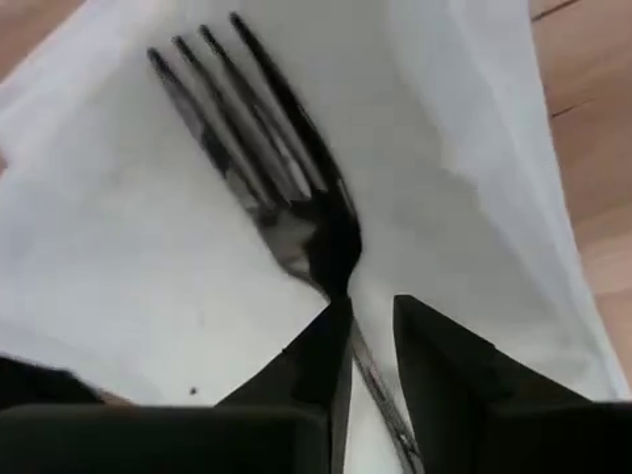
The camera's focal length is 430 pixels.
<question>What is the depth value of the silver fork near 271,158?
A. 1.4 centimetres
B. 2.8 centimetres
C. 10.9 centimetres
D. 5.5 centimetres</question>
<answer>C. 10.9 centimetres</answer>
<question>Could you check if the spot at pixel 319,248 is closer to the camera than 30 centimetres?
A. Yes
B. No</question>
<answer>A. Yes</answer>
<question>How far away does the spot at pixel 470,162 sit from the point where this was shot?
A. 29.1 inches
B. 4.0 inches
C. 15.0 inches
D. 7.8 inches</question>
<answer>B. 4.0 inches</answer>
